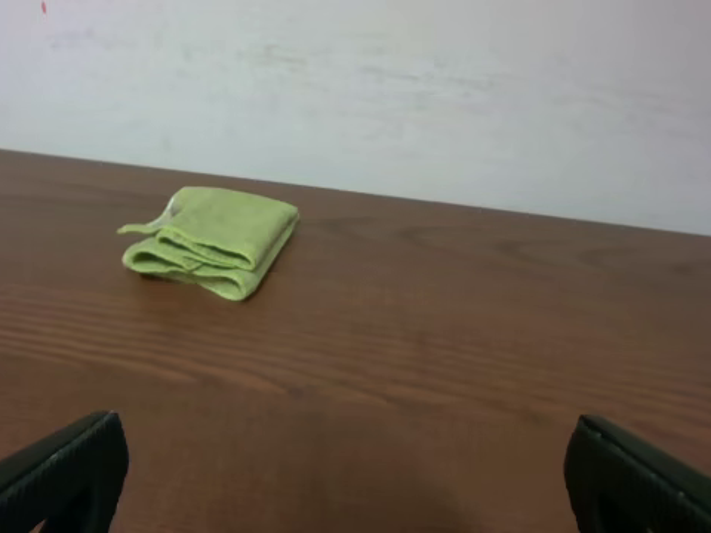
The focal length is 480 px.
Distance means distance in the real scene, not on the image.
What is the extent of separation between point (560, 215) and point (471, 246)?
187 millimetres

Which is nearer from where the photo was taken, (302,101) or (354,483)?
(354,483)

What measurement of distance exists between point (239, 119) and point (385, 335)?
378 mm

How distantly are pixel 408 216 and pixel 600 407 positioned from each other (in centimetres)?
30.6

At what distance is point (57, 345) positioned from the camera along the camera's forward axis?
33.6 centimetres

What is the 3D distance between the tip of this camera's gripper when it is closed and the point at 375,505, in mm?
195

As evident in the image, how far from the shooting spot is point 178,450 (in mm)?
277

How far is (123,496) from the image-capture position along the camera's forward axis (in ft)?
0.82

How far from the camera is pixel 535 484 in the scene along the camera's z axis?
287mm

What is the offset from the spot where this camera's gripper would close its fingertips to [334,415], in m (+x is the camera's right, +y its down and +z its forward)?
(-0.011, 0.063, 0.219)

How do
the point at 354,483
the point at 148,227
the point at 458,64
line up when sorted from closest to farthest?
the point at 354,483
the point at 148,227
the point at 458,64

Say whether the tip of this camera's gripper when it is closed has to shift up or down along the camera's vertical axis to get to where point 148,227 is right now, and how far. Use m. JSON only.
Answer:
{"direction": "up", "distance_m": 0.067}

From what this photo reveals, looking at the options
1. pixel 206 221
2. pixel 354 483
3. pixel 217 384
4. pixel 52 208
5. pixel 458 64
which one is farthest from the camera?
pixel 458 64

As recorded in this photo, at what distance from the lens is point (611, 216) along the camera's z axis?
64.3 cm

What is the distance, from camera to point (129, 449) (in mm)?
274

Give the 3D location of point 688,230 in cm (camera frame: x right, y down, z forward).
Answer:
(44.1, -4.8, 64.4)

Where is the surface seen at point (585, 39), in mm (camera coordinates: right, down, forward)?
(261, -258, 549)

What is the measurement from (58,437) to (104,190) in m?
0.55

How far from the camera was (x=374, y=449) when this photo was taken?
11.63 inches

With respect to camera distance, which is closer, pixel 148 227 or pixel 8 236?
pixel 148 227

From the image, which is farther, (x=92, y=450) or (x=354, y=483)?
(x=354, y=483)

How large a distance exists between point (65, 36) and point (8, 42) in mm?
78

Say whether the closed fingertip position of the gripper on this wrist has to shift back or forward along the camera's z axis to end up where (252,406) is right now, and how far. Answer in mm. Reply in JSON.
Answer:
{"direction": "forward", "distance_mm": 217}

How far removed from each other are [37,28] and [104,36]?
0.09m

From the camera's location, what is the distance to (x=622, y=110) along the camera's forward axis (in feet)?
1.91

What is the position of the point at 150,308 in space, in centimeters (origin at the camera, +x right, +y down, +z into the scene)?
(-16.6, 3.4, 38.3)

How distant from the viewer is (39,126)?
2.080 ft
